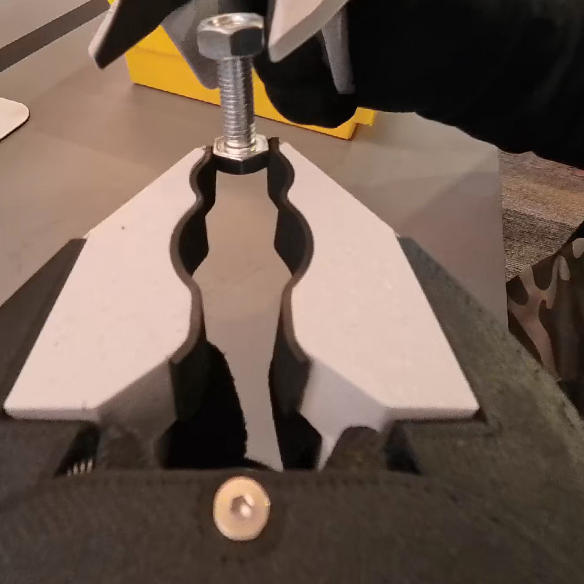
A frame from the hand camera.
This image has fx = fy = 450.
Please compute the straight-line distance between the bolt seen at (x=235, y=88) and the black sleeve seen at (x=551, y=59). Reply in plain English. -> Estimated: 25.0 centimetres.
Please compute the straight-line distance between the spot at pixel (x=174, y=527) and the spot at pixel (x=437, y=306). Reply in plain English. -> Estimated: 5.4 centimetres.
Please compute the straight-line distance between the spot at pixel (x=539, y=483) and the spot at pixel (x=385, y=528). Reply in plain English. -> Estimated: 2.2 centimetres.
Please compute the straight-line distance between the spot at pixel (x=386, y=219) and the spot at pixel (x=120, y=42). Reply in plain English. -> Estimated: 29.5 centimetres.
What depth would a depth sensor at the camera report for the spot at pixel (x=120, y=42)? Reply in plain English. -> Looks like 13.0 centimetres.
Which of the spot at pixel (x=437, y=306) or the black sleeve seen at (x=551, y=59) is the shorter distance from the camera? Reply in plain English. -> The spot at pixel (x=437, y=306).
distance camera the spot at pixel (x=539, y=483)
Reply in plain English. -> Close to 6.5 centimetres.
